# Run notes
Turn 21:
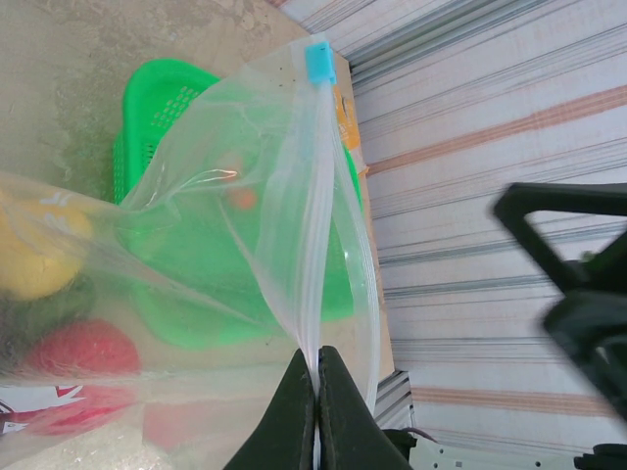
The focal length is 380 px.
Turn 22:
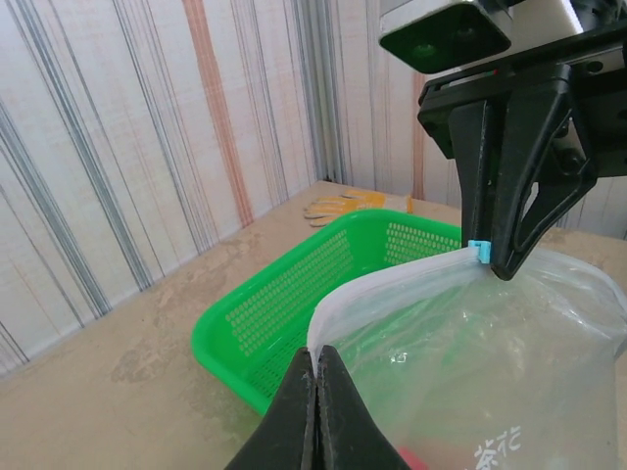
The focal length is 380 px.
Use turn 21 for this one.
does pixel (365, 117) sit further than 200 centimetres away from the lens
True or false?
False
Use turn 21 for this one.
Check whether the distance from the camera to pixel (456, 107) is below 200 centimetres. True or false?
True
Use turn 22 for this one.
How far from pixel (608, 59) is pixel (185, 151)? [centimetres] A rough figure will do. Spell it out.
Sixty-eight centimetres
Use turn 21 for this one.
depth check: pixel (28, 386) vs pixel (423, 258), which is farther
Pixel (423, 258)
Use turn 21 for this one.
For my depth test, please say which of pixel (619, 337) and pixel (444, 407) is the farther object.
Pixel (444, 407)
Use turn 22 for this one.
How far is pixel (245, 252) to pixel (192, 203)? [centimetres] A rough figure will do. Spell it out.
Fifteen centimetres
